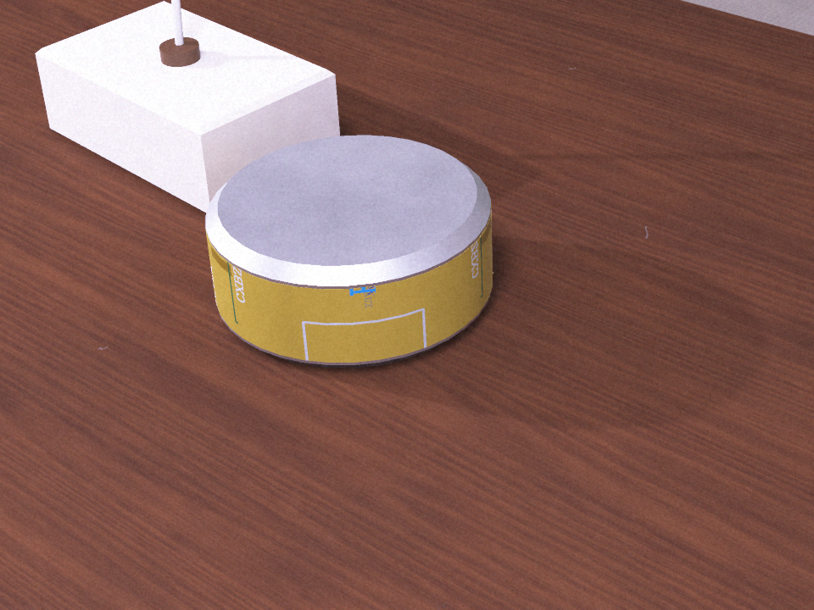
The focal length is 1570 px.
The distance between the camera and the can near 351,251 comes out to 43.9 cm.
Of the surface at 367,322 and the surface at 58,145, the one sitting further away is the surface at 58,145.
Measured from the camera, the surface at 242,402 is 44.1 cm away.
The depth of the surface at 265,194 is 46.8 cm.
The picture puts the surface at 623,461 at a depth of 41.2 cm.
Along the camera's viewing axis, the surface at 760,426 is 42.1 cm out.
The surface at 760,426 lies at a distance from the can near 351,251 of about 12.1 cm.
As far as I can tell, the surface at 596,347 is 45.5 cm from the camera.
